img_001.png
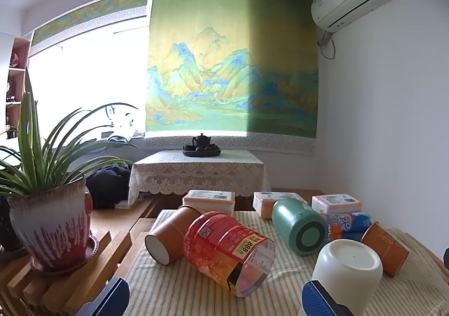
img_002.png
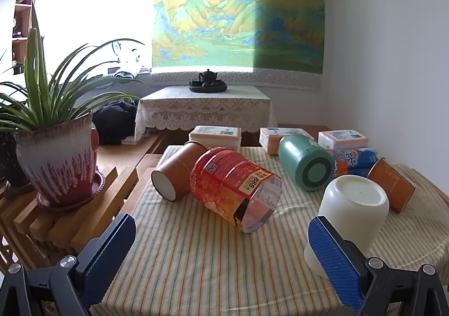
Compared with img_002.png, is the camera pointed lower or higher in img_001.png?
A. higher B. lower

A. higher

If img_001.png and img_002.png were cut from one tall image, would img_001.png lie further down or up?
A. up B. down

A. up

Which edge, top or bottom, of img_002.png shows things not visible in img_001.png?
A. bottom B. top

A. bottom

